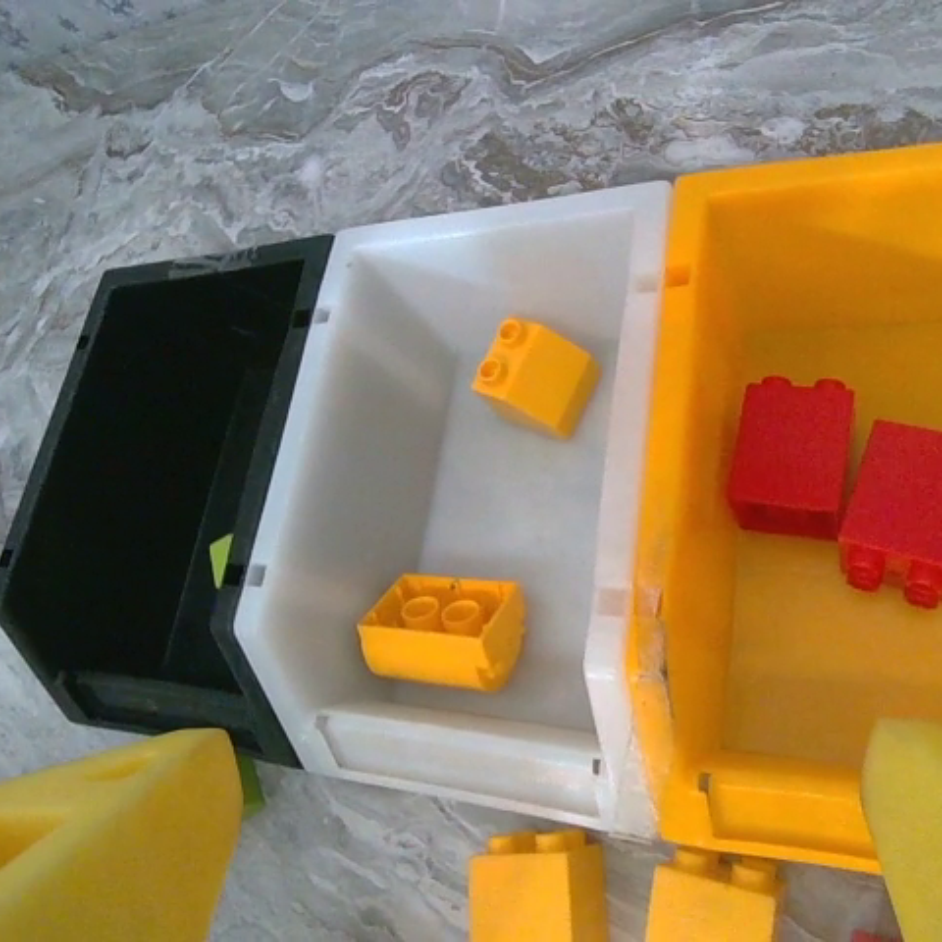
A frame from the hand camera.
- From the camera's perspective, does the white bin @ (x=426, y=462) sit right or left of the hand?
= left
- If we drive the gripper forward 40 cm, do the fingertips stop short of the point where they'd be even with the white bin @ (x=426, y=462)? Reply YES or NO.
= NO
